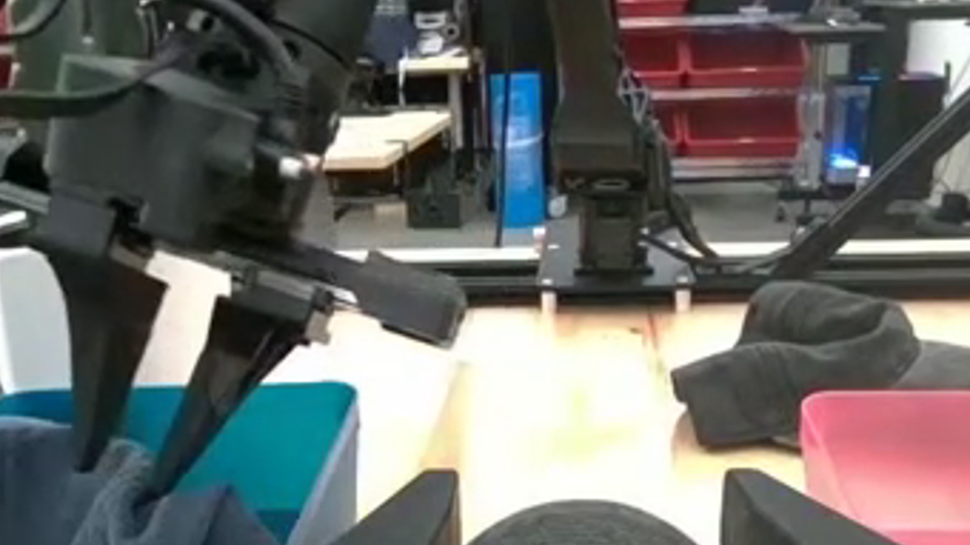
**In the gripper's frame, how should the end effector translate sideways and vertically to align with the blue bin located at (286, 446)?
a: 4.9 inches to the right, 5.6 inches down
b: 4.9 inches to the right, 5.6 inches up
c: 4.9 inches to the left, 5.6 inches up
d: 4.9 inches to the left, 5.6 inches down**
d

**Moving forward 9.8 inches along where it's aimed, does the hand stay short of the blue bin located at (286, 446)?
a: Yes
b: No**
a

